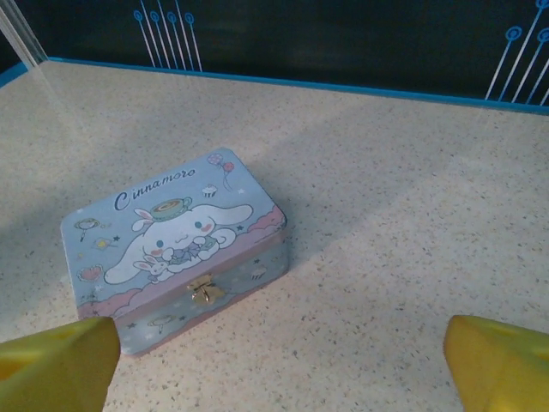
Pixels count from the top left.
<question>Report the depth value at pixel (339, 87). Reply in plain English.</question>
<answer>Somewhere near 56.6 centimetres.</answer>
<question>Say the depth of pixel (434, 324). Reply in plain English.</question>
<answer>Pixel (434, 324) sits about 28.8 centimetres away.</answer>
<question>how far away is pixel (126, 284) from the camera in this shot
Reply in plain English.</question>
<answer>25.4 centimetres, roughly.</answer>
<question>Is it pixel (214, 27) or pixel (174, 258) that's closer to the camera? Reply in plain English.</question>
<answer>Pixel (174, 258), by the look of it.</answer>
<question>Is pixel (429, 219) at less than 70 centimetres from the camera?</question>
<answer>Yes.</answer>
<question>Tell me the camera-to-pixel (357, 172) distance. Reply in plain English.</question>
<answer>About 41.7 centimetres from the camera.</answer>
